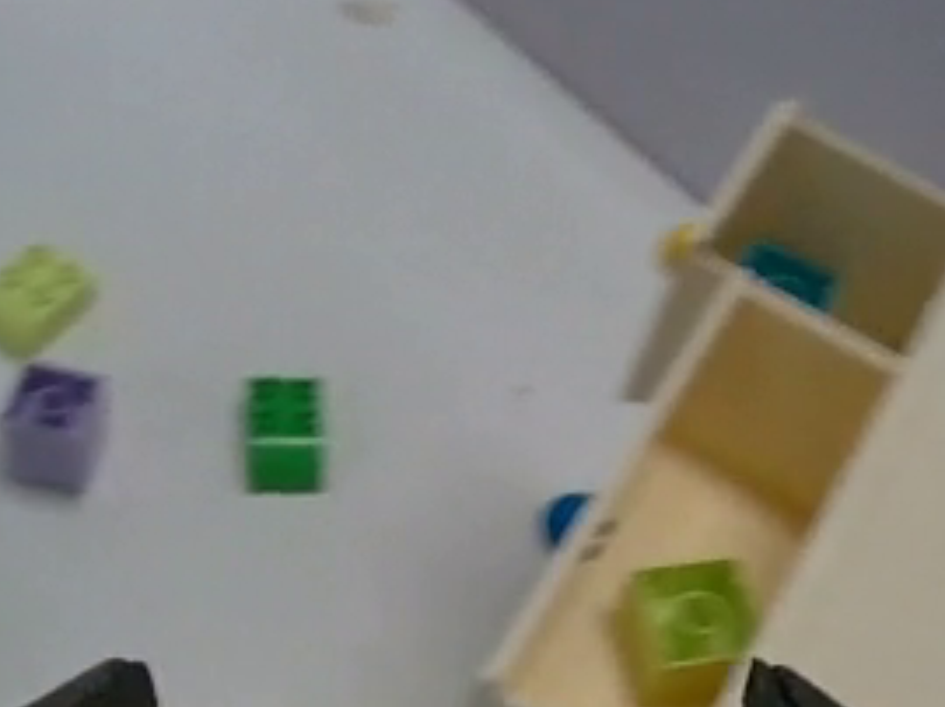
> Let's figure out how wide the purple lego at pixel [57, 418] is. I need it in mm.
38
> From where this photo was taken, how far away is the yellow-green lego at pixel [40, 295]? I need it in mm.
590
